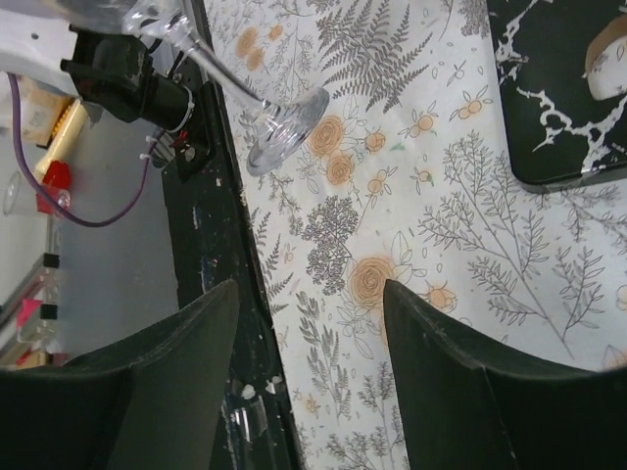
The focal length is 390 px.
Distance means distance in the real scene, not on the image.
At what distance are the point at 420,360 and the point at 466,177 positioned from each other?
0.650ft

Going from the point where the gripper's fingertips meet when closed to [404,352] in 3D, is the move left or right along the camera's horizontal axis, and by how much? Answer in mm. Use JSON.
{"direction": "right", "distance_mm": 28}

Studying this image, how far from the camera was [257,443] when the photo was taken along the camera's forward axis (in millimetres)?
337

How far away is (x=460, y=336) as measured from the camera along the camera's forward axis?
0.089 m

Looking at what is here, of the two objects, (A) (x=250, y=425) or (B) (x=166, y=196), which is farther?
(B) (x=166, y=196)

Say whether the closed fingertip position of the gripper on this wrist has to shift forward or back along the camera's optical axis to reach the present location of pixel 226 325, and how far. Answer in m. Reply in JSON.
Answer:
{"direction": "back", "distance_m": 0.022}

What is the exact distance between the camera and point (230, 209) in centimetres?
43.5

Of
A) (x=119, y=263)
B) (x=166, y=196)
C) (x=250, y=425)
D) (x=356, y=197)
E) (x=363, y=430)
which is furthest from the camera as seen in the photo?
(x=119, y=263)

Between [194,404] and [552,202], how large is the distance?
0.741 ft

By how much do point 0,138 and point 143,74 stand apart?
633 millimetres

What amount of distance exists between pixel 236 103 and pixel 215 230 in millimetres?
156

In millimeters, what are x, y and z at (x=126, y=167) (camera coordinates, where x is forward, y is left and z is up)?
(636, 311, 119)

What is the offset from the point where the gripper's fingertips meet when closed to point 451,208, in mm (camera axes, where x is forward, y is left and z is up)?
(117, -96, 41)

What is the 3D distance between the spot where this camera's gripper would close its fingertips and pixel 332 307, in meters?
0.169

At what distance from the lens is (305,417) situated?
0.308 meters

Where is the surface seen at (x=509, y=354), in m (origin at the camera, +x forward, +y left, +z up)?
(0.079, -0.040, -0.024)

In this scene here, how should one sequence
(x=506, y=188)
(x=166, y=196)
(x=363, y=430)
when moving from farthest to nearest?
(x=166, y=196) → (x=363, y=430) → (x=506, y=188)

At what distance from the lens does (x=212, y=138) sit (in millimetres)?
479

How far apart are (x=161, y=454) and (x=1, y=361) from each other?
1005 mm

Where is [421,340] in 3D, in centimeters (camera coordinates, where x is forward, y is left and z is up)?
(9.5, -2.7, -2.5)

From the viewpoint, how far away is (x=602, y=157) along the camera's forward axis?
0.199 m

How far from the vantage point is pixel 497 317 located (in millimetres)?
234

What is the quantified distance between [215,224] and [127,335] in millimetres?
217

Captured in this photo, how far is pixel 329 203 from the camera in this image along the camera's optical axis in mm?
338

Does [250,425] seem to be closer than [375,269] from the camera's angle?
No

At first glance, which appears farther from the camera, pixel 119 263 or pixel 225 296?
pixel 119 263

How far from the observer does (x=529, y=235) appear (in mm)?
231
